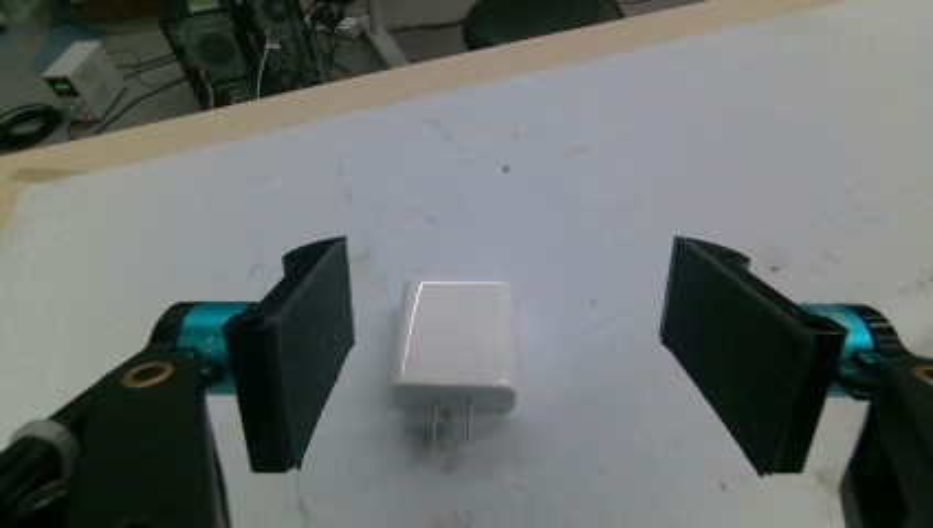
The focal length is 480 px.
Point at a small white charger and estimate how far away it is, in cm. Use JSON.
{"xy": [456, 344], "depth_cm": 18.2}
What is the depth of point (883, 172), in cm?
27.8
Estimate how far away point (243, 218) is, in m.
0.263
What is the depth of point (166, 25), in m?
1.147
